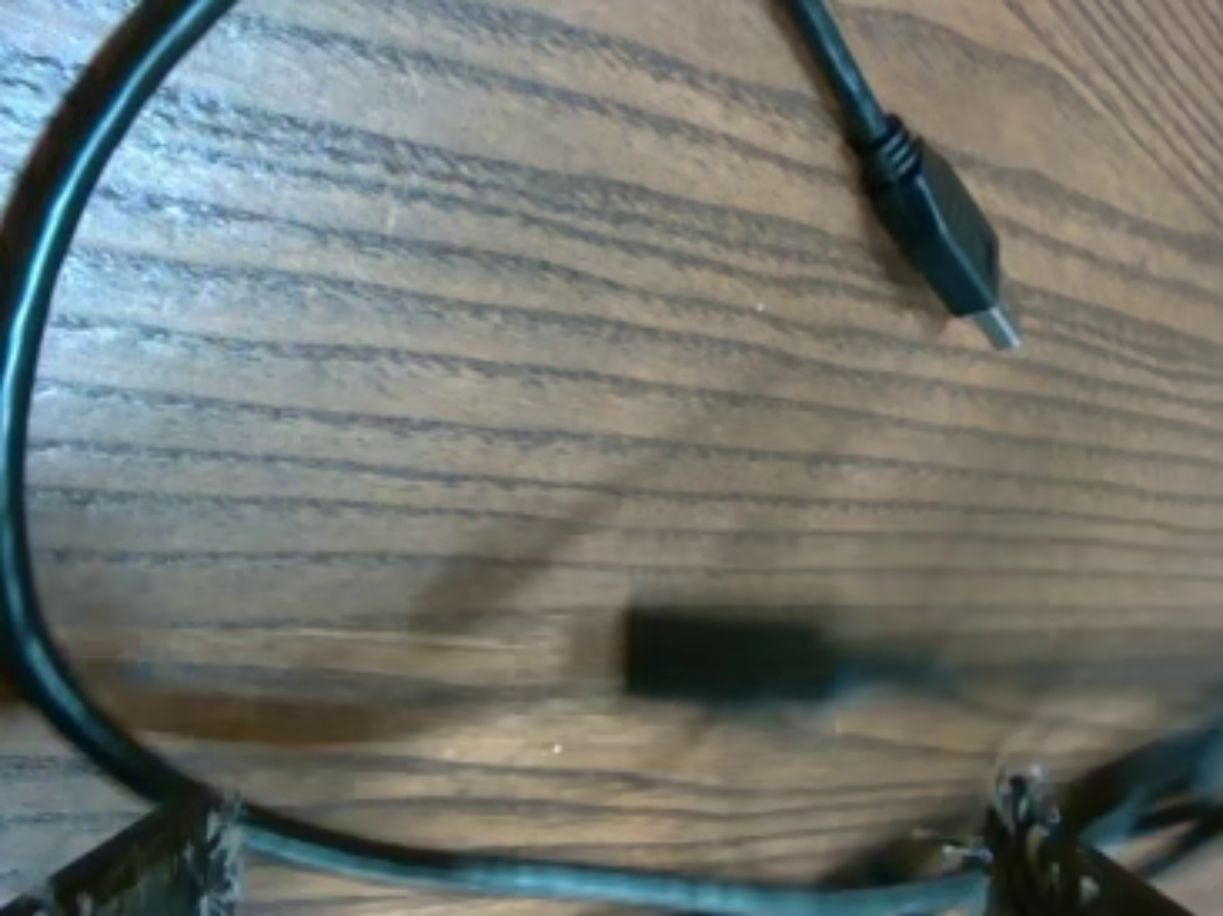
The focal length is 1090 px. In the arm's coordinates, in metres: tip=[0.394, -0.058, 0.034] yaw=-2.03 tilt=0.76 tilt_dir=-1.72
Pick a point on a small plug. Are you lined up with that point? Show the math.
Small plug: pixel (930, 212)
Going straight down, the gripper lands at: (355, 689)
Gap right in the picture: about 0.099 m
Gap up in the picture: about 0.055 m
Picture right, in the arm's axes = (cos(yaw), sin(yaw)) = (cos(-2.03), sin(-2.03)) = (-0.443, -0.896)
Picture up, in the arm's axes = (-sin(yaw), cos(yaw)) = (0.896, -0.443)
Move = gap right * picture right + gap up * picture up = 0.099 * (-0.443, -0.896) + 0.055 * (0.896, -0.443) = (0.005, -0.113) m
Target = tip + move = (0.394, -0.058) + (0.005, -0.113) = (0.399, -0.171) m
Distance to move = sqrt(0.005^2 + (-0.113)^2) = 0.113 m
Lined up (within 0.02 m)? 0.113 >= 0.02, so no
